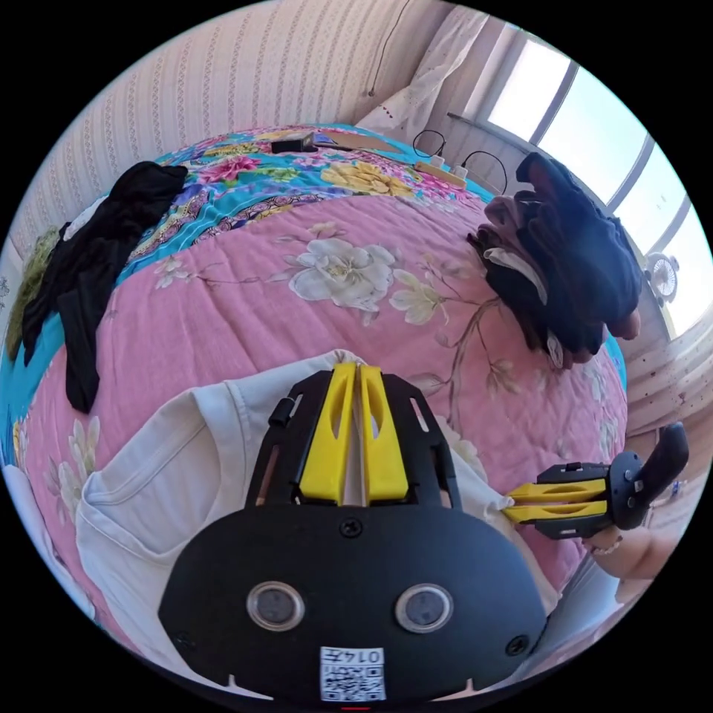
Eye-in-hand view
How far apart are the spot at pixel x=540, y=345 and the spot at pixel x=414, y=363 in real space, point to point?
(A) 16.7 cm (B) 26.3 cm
B
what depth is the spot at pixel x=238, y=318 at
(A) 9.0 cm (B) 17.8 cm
B
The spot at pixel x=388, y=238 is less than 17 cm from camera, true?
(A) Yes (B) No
B
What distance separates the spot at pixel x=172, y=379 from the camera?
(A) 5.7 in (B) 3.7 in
A
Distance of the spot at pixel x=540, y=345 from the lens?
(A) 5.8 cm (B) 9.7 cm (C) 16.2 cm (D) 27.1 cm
D
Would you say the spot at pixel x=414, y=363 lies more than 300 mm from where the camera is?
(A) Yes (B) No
B
